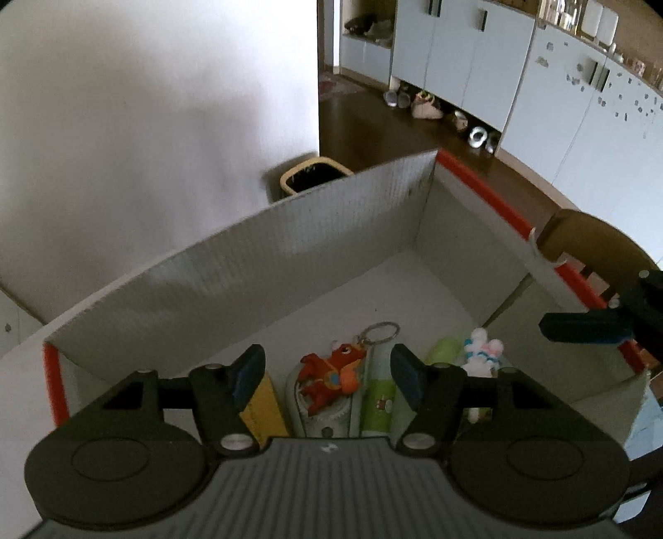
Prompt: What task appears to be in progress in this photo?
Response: The gripper appears to be picking up small items from a box or placing them into it.

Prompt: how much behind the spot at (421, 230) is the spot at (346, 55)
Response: 73.1 in.

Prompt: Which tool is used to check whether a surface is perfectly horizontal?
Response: A spirit level

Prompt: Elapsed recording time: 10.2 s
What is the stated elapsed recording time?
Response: The stated elapsed recording time is 10.2 s.

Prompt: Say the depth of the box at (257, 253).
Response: 6.6 in.

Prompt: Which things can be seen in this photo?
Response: The photo shows a black gripper, an open box holding small items such as a red animal-shaped keychain and a green tube-like object, white cabinets, and some shoes.

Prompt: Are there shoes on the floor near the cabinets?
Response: Yes, there are shoes on the floor near the cabinets.

